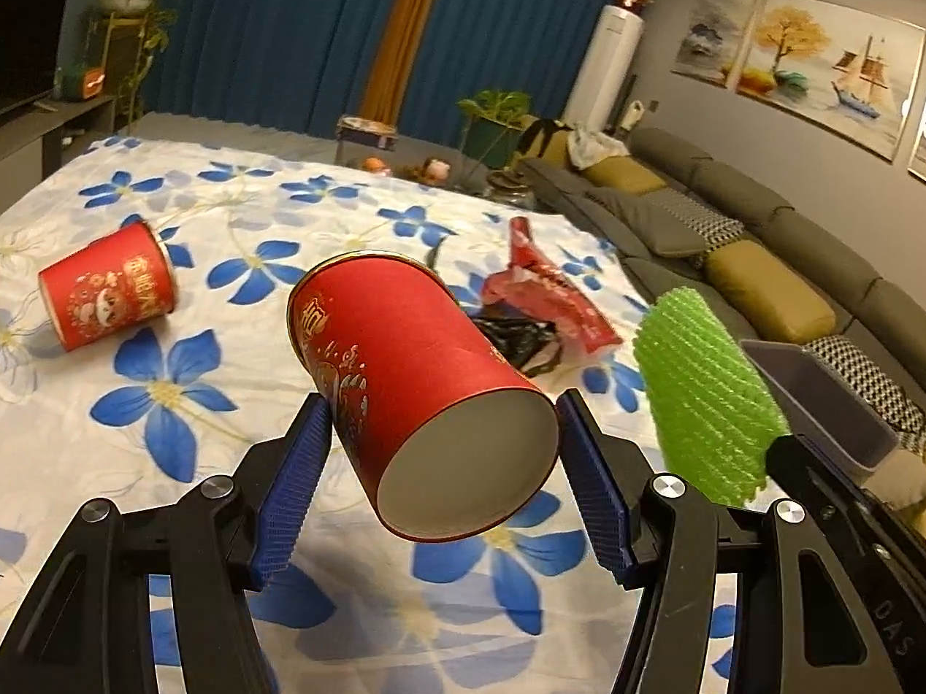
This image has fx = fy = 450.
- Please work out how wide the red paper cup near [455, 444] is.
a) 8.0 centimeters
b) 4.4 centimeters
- b
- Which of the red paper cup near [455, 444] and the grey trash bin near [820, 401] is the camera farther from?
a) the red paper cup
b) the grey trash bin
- b
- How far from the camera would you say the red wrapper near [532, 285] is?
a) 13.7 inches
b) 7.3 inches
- a
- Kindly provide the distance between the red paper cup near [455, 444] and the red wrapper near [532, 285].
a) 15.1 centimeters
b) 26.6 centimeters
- b
